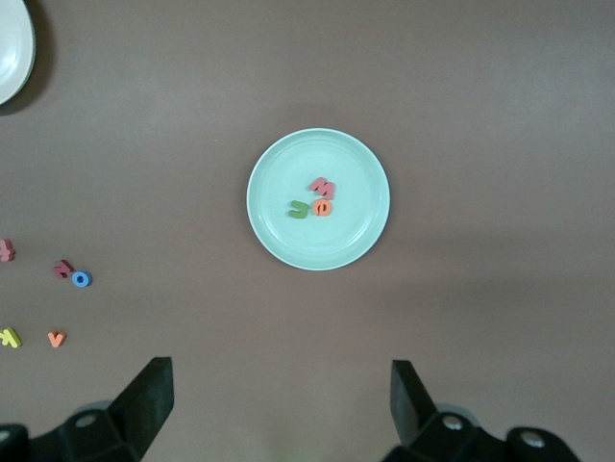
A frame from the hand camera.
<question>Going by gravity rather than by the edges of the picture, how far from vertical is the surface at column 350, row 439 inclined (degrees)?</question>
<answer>90</answer>
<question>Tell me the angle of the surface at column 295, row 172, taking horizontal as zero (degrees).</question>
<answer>2</answer>
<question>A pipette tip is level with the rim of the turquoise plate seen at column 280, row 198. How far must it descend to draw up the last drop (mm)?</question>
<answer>18</answer>
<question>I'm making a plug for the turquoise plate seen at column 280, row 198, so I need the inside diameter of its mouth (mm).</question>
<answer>189</answer>
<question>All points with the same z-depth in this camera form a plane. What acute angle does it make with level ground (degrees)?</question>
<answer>12</answer>
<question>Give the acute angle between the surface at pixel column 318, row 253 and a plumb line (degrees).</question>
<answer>71</answer>
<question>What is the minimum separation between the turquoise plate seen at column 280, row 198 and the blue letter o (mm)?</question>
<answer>268</answer>
